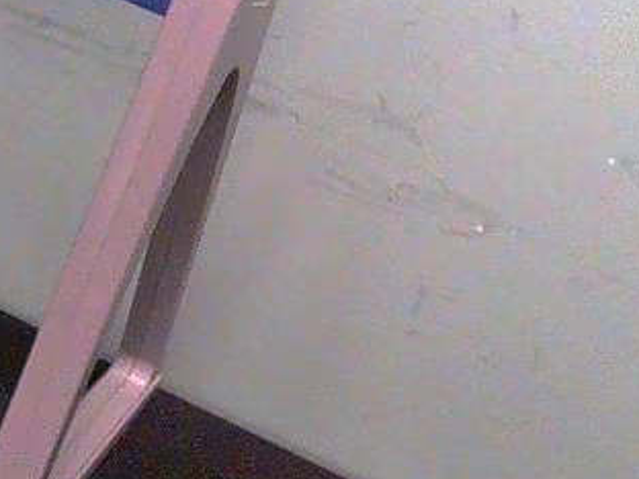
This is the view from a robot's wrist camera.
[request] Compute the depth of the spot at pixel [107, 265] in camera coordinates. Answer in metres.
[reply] About 0.262 metres.
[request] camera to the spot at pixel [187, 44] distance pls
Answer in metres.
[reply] About 0.257 metres.
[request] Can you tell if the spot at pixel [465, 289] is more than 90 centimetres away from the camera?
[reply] No.
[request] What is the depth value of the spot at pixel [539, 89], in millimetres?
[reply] About 378 millimetres.
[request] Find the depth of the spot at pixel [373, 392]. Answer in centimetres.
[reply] About 42.5 centimetres.
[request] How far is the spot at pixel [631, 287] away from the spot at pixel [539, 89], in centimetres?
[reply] About 10.2 centimetres.
